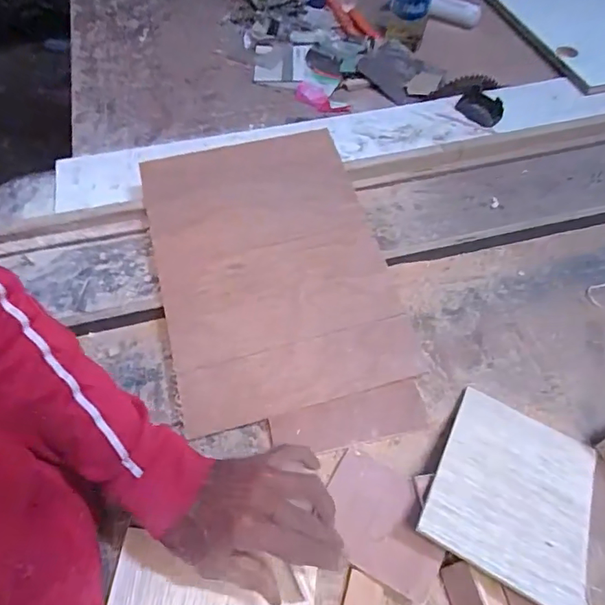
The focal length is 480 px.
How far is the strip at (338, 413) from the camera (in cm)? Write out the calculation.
Edges: (272, 439), (423, 401)
Actual span ≈ 15.5 cm
Apparent span = sqrt((423 - 272)^2 + (439 - 401)^2) = 156 px
Depth = focal length * actual span / apparent span = 480 * 15.5 / 156 = 47.7 cm
